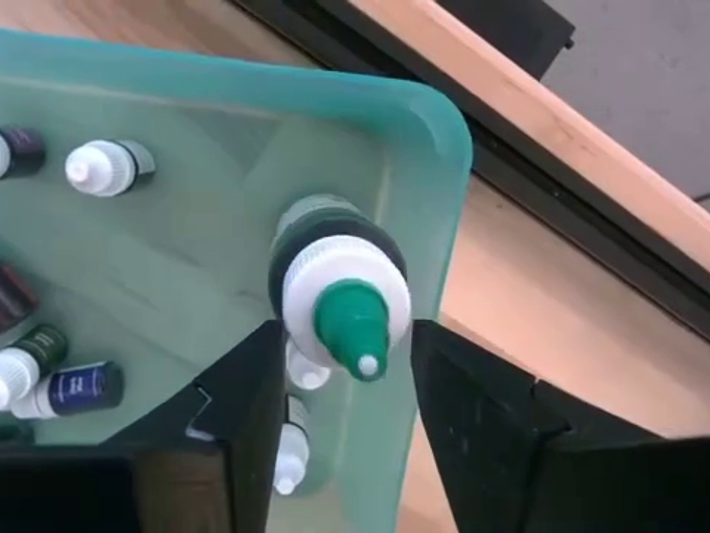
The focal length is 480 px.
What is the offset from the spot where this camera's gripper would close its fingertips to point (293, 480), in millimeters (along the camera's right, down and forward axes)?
(-23, 57, 58)

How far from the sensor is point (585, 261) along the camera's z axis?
0.214 meters

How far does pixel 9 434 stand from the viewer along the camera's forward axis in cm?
18.9

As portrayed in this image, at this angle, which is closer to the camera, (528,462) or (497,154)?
(528,462)

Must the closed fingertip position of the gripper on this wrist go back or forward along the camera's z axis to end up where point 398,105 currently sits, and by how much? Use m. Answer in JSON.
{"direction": "forward", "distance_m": 0.032}

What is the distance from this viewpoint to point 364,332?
0.087 metres

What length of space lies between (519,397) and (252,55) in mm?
157

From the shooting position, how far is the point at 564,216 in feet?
0.633

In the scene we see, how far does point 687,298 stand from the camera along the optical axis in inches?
8.14

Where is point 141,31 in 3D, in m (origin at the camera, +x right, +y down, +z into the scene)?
(-0.079, -0.087, 0.171)

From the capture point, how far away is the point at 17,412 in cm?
18.0

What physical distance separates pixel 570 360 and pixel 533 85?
120 millimetres

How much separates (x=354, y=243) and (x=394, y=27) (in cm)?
10.5

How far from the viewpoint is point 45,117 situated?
0.172 metres

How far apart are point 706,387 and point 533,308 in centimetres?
9.6

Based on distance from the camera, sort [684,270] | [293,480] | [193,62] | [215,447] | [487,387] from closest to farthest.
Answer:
[215,447] → [487,387] → [193,62] → [293,480] → [684,270]

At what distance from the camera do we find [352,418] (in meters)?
0.217

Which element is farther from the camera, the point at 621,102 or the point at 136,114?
the point at 621,102

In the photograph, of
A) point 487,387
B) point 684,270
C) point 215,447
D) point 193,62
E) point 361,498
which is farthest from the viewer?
point 361,498

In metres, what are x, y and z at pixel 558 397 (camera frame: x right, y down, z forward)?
(0.030, 0.020, 0.074)

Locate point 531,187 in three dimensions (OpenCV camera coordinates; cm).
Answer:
(6.6, -3.0, 18.8)

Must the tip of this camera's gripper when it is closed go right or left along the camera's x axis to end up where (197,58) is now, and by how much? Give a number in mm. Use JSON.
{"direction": "left", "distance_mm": 42}

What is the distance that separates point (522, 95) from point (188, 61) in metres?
0.127

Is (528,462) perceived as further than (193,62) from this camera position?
No

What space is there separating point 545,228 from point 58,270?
7.93 inches

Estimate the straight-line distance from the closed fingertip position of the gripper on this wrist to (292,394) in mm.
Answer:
112

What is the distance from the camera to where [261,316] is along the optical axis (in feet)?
0.659
